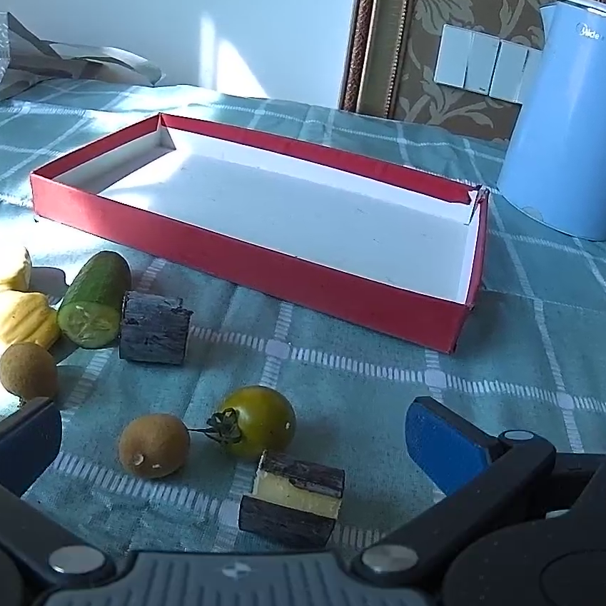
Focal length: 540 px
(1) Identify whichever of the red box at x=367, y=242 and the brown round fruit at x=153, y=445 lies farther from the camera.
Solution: That's the red box.
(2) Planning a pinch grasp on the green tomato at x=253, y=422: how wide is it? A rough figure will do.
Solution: 3 centimeters wide.
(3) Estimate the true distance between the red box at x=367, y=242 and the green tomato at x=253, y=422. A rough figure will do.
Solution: About 22 centimeters apart.
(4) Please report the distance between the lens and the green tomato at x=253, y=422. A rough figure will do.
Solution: 21 centimeters, roughly.
